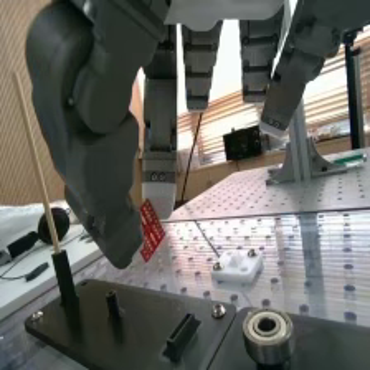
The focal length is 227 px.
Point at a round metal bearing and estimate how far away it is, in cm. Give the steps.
Location: (268, 334)
Endpoints: (245, 339), (293, 339)
Size in pixels = 293 − 245 = 48 px
True size ≈ 2.2 cm
Distance from the camera = focal length × true size ÷ size in pixels = 227 × 2.2 ÷ 48 = 10.4 cm
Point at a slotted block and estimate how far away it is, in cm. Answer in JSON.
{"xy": [182, 337], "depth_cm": 13.9}
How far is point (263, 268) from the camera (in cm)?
20.7
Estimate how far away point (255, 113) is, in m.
2.64
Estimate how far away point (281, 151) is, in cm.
229.9
